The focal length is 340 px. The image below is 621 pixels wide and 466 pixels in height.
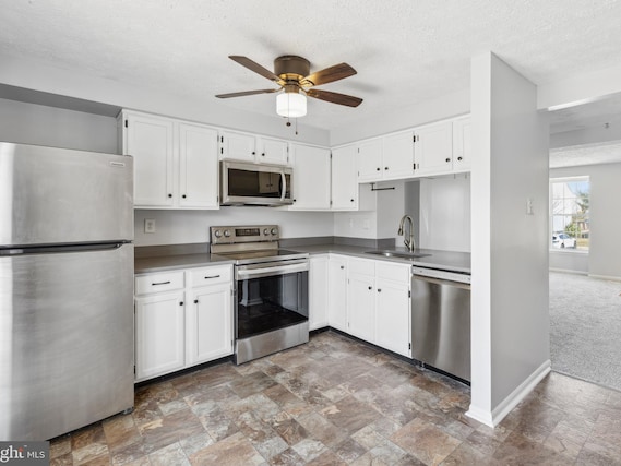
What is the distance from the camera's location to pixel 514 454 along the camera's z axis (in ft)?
5.99

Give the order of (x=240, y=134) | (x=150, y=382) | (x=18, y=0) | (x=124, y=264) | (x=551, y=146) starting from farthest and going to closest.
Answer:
1. (x=551, y=146)
2. (x=240, y=134)
3. (x=150, y=382)
4. (x=124, y=264)
5. (x=18, y=0)

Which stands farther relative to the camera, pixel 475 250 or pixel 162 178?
pixel 162 178

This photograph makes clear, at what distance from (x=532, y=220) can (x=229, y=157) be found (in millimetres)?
2679

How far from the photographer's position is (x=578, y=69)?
2.24 m

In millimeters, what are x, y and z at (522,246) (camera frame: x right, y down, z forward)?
(1573, 98, 2441)

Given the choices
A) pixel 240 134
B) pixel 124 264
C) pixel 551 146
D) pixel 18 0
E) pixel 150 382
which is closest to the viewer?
pixel 18 0

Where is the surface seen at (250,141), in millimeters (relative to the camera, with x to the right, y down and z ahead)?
(-599, -921, 3410)

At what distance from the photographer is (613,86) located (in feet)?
7.11

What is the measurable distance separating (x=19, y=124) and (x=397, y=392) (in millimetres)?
3485

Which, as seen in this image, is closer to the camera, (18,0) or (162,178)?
(18,0)

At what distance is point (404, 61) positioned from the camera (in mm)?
2276

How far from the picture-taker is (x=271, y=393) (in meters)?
2.51

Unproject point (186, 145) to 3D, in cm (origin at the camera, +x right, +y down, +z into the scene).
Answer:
(-110, -77, 302)

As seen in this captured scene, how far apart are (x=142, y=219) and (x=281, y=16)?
2.15 m

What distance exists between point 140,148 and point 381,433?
2.73m

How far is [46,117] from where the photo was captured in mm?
2714

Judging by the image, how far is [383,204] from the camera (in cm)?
402

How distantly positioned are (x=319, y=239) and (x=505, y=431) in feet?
9.27

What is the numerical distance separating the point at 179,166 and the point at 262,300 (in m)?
1.41

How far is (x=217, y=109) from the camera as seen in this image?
3212mm

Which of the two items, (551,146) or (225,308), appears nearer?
(225,308)

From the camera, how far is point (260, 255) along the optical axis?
3.27 metres
